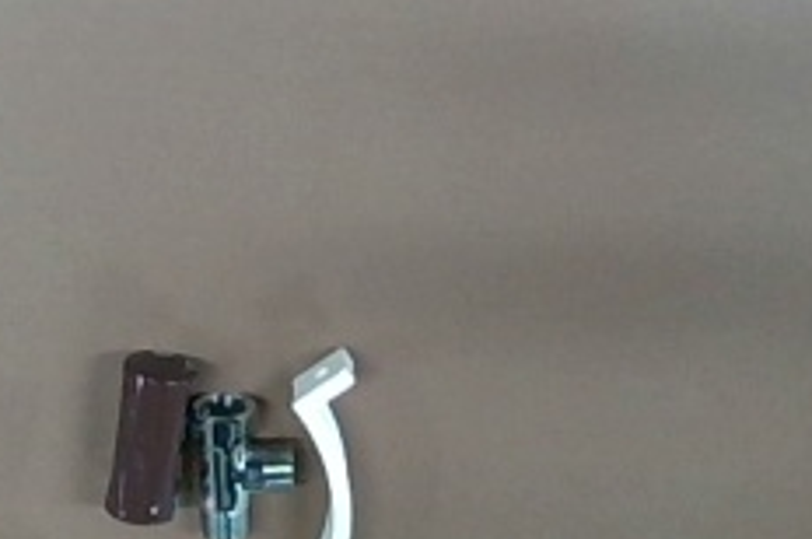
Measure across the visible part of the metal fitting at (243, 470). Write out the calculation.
Physical size ≈ 4.0 cm
Opposite edges: (194, 470), (295, 470)
Size in pixels = 295 − 194 = 101 px
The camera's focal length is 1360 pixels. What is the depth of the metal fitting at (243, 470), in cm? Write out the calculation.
Distance from the camera = focal length × physical size / size in pixels = 1360 × 4.0 / 101 = 53.9 cm
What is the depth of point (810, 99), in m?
0.546
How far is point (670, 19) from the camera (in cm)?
53.3
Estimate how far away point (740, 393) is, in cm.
56.7
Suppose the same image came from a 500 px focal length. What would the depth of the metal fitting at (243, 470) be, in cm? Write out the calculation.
Distance from the camera = focal length × physical size / size in pixels = 500 × 4.0 / 101 = 19.8 cm
